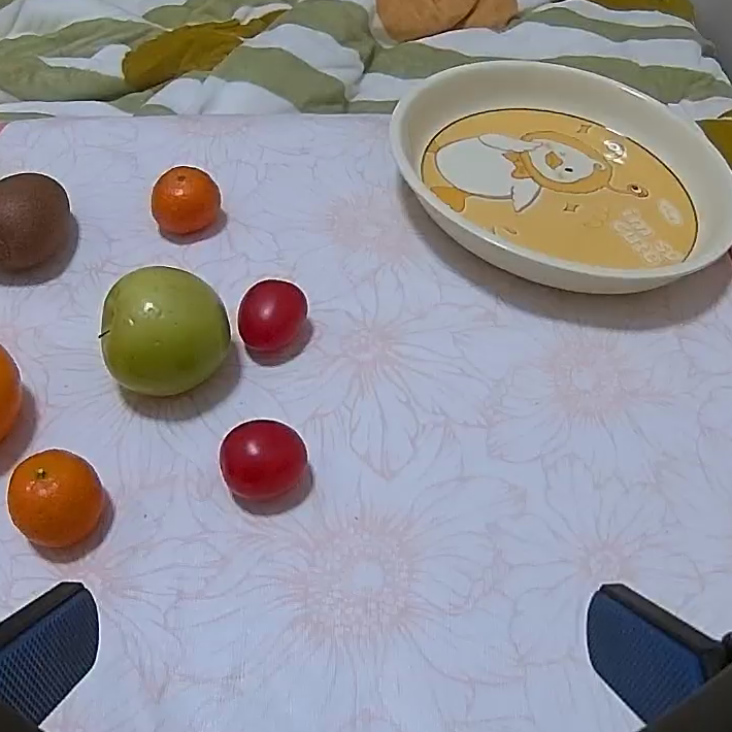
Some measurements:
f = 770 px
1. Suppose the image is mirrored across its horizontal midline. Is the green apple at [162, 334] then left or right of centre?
left
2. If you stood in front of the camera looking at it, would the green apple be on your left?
no
